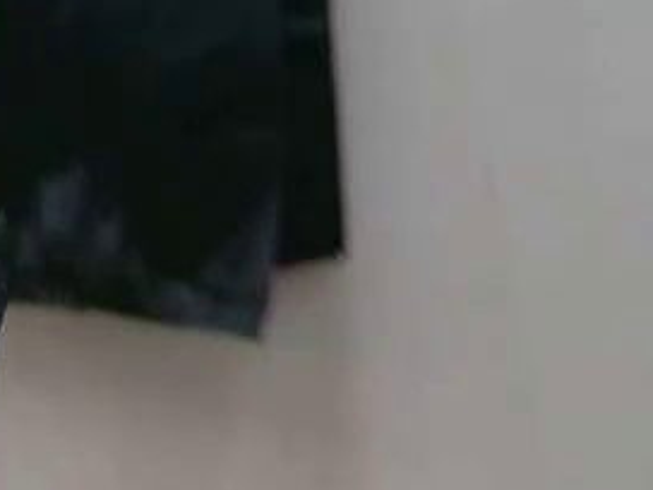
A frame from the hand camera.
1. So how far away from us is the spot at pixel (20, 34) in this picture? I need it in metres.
0.447 metres
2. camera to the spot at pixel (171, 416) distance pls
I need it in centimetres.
55.0 centimetres
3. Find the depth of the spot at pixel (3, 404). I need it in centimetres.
57.8 centimetres
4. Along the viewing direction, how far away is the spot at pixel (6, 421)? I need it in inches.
23.0 inches
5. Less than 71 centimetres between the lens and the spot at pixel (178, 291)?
yes
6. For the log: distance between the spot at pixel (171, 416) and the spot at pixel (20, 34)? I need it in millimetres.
224 millimetres
